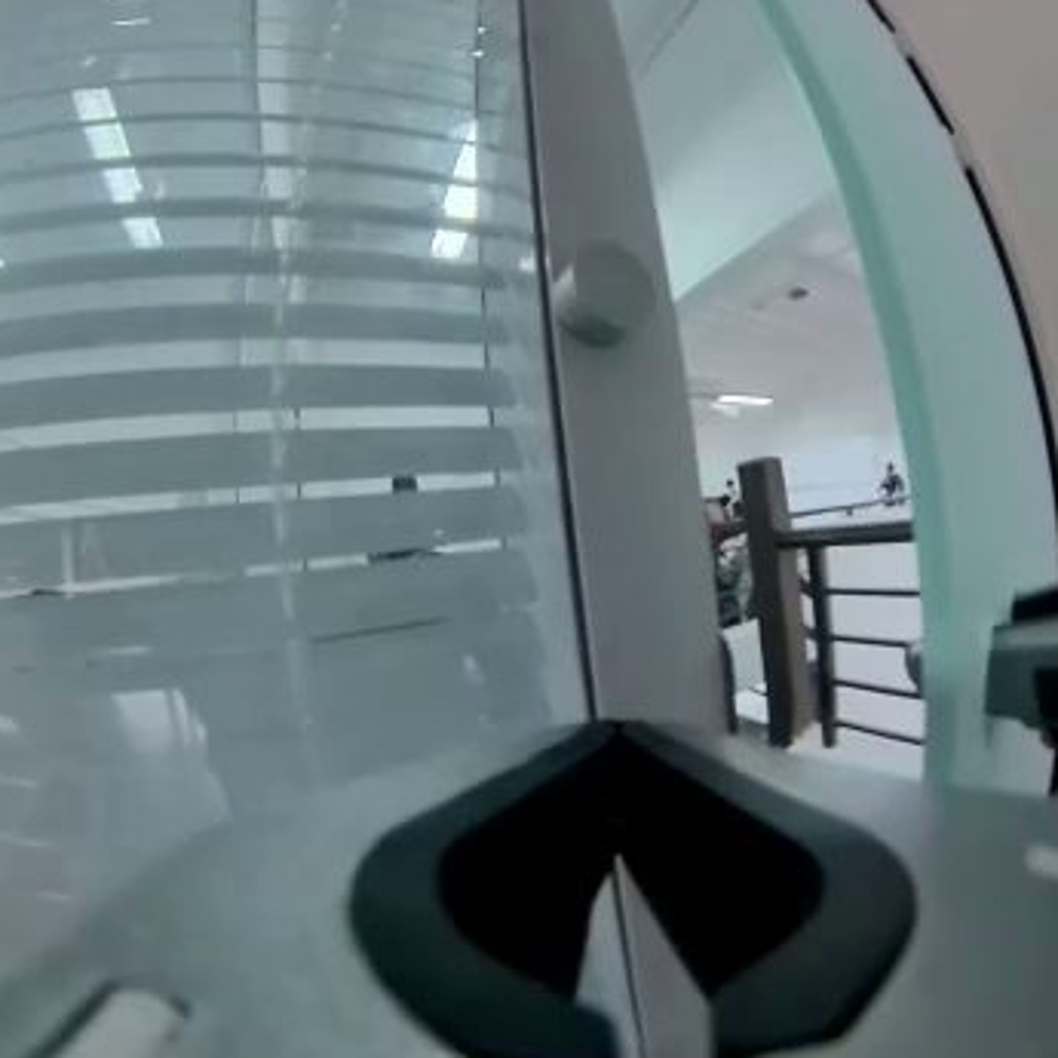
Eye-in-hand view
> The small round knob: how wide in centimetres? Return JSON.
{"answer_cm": 2.7}
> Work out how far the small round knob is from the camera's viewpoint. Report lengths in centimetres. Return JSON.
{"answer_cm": 12.4}
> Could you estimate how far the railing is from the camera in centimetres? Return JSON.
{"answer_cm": 163.7}
